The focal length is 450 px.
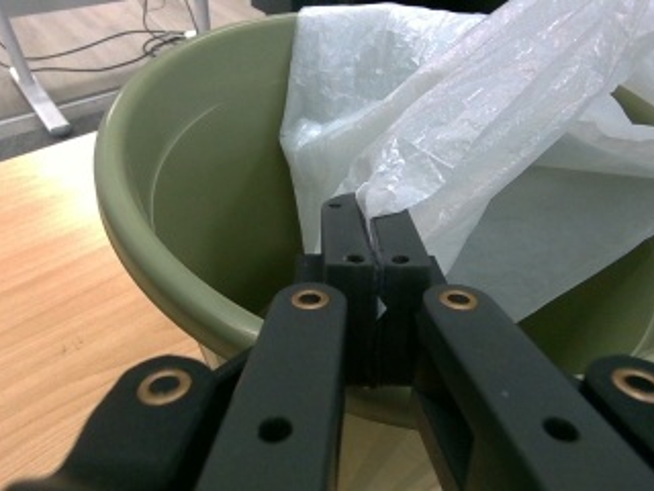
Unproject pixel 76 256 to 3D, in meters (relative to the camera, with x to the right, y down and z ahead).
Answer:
(-0.200, 0.009, 0.356)

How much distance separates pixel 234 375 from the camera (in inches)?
2.68

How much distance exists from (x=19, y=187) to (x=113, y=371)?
22.6cm

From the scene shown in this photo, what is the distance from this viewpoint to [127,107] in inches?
6.04

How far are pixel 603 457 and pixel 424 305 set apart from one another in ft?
0.114

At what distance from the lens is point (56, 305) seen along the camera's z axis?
32.4cm

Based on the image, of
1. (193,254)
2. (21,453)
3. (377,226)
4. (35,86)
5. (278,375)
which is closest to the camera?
(278,375)

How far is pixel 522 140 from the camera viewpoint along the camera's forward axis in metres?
0.119

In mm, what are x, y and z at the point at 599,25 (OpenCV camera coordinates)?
(77, -62, 123)

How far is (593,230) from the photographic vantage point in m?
0.153

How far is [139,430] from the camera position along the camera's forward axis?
0.053 meters

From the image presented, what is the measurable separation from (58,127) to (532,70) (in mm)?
1650

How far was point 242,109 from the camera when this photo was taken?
223 millimetres

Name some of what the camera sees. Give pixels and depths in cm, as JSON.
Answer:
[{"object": "bag", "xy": [471, 131], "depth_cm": 12.2}, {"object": "bucket", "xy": [184, 174], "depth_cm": 19.8}]

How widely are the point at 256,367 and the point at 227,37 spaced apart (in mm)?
184

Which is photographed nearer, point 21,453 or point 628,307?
point 628,307

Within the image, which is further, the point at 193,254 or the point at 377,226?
the point at 193,254

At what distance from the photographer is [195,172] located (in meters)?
0.206
